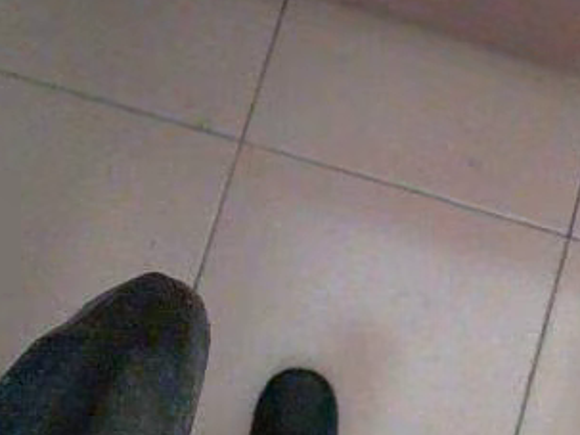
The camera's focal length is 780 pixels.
Q1. I want the one farther from the camera, point [437, 366] or point [184, 361].
A1. point [437, 366]

Q2. Find the distance between point [422, 209] and the camera. [centimeters] Number only.
A2. 67.1

Q3. Does point [339, 305] lie beyond 30 centimeters of the camera?
A3. yes

Q4. Where along the depth axis is point [515, 407], counting from the camera? [centimeters] Number only.
A4. 63.9

Q5. Could you figure out which of point [136, 380] and point [232, 299] is farther away?
A5. point [232, 299]

